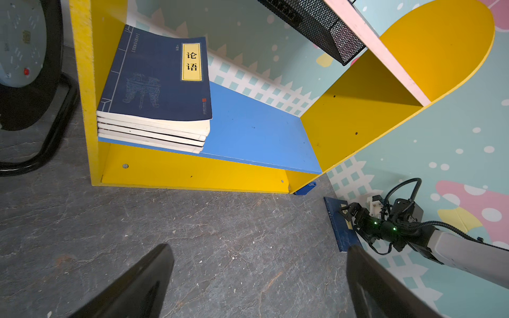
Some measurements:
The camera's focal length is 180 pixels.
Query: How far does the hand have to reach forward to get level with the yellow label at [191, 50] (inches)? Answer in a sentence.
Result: Ignoring sideways offset, the yellow label at [191, 50] is ahead of the fingertips along the gripper's pointing direction by 11.6 inches.
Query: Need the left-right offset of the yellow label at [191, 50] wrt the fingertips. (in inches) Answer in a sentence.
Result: The left/right displacement of the yellow label at [191, 50] relative to the tool tip is 4.5 inches to the left.
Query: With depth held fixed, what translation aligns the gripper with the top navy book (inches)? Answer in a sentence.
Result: The lateral and vertical move bringing the gripper in line with the top navy book is 5.6 inches to the left and 2.1 inches up.
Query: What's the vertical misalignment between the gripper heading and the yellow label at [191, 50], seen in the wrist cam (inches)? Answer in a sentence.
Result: Aligning the fingers with the yellow label at [191, 50], as seen in the wrist camera, takes a vertical move of 3.9 inches up.
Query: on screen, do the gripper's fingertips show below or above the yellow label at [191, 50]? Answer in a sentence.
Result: The gripper's fingertips appear below the yellow label at [191, 50] in the frame.
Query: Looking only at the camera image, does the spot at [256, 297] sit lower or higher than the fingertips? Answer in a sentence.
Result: In the camera image, the spot at [256, 297] appears lower than the fingertips.
